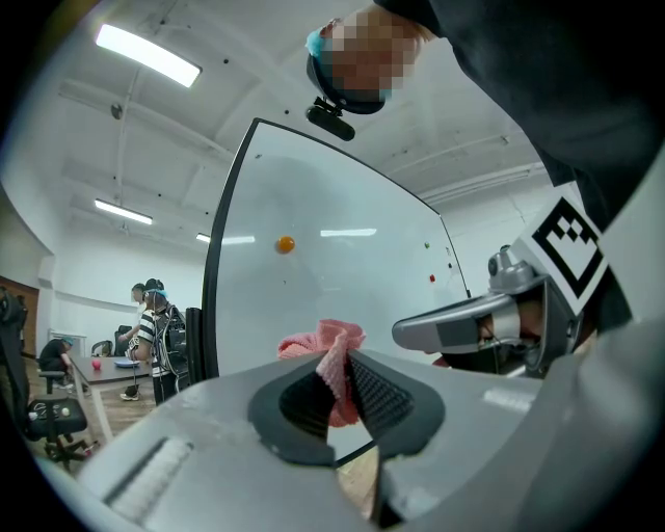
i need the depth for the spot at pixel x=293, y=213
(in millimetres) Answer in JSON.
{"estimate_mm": 301}

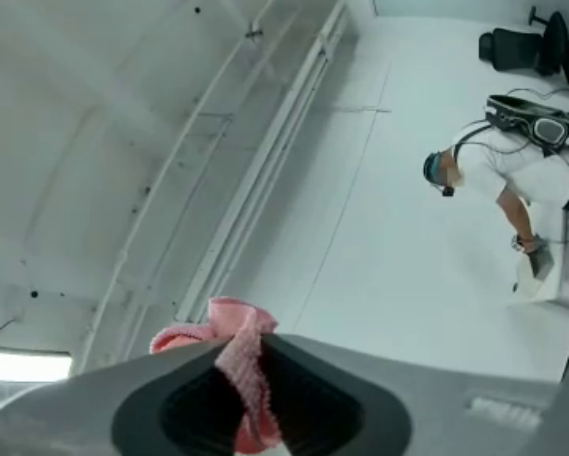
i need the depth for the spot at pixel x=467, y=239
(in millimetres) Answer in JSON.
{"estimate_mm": 1643}

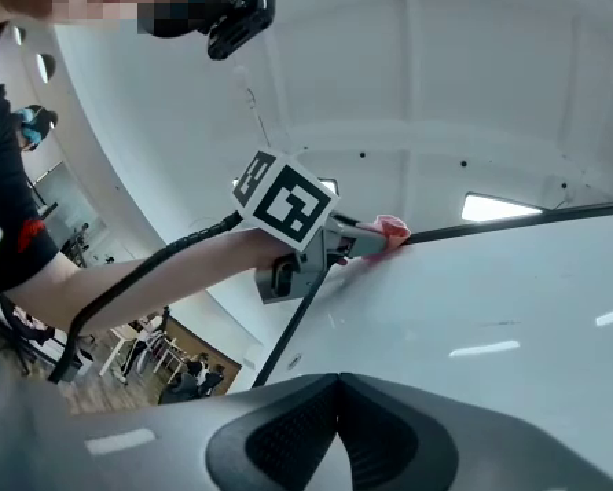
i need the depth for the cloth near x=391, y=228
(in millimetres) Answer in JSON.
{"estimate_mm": 286}

